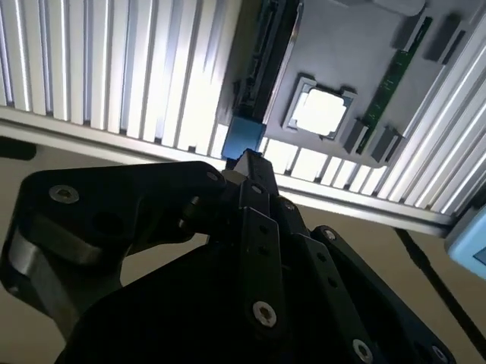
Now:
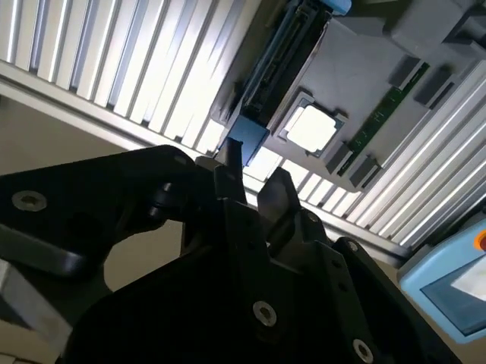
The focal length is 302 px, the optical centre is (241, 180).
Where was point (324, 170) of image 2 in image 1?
[342, 151]
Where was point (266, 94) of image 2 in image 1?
[254, 90]
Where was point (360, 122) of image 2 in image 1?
[370, 94]
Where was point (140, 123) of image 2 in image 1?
[153, 142]
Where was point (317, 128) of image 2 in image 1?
[327, 109]
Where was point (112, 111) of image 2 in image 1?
[125, 135]
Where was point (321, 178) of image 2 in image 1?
[341, 160]
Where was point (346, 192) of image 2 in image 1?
[371, 169]
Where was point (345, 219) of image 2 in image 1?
[375, 197]
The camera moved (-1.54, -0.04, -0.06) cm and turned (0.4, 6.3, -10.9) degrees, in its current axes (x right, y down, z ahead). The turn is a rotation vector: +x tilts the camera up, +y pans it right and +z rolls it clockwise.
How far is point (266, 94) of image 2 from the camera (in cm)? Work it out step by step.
In image 1: (254, 90)
Lens distortion: small
With the camera's turn undone = (254, 90) rotated by (-0.4, -6.3, 10.9) degrees = (238, 93)
Disparity in x = 238 − 266 = -28 px
Pixels from centre = 238 − 241 = -3 px
Depth = (focal length × move right − pixels from centre × move ahead) ÷ disparity = (302 × (-1.54) − (-3) × (-0.06)) ÷ (-28) = (-465.08 − 0.18) ÷ (-28) = -465.26 ÷ (-28) = 16.6 cm
